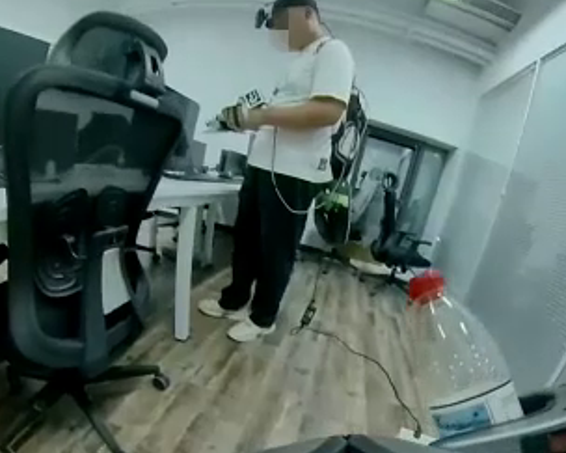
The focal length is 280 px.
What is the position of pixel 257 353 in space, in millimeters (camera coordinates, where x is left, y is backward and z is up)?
(146, -1342, -633)

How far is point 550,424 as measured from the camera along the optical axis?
0.247 feet

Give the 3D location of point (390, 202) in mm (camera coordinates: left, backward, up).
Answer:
(-996, -2586, 260)

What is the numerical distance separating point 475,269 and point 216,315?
195.0cm

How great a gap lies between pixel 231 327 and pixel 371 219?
6.632ft

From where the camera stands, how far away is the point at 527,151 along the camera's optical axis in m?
1.570

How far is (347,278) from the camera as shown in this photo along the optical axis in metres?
2.863

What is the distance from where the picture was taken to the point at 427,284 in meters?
0.194

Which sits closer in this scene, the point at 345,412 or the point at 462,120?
the point at 345,412

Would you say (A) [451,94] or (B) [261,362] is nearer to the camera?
(B) [261,362]

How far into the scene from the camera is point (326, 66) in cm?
113.7

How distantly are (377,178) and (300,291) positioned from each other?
1.520 m

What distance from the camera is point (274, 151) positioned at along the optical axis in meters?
1.302

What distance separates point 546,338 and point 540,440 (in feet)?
4.765

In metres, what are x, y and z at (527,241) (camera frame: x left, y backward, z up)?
(-1.449, -1.322, -0.004)

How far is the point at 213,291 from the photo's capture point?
1.962m

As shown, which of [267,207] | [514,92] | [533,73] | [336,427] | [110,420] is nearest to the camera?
[110,420]

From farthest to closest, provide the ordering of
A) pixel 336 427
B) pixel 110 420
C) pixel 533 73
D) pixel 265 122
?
pixel 533 73 > pixel 265 122 > pixel 336 427 > pixel 110 420

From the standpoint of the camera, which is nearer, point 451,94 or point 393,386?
point 393,386

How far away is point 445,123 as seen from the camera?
3031 millimetres

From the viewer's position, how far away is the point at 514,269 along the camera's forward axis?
1.375m

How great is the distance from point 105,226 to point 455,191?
3.191 metres

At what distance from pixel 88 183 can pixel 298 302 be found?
65.58 inches
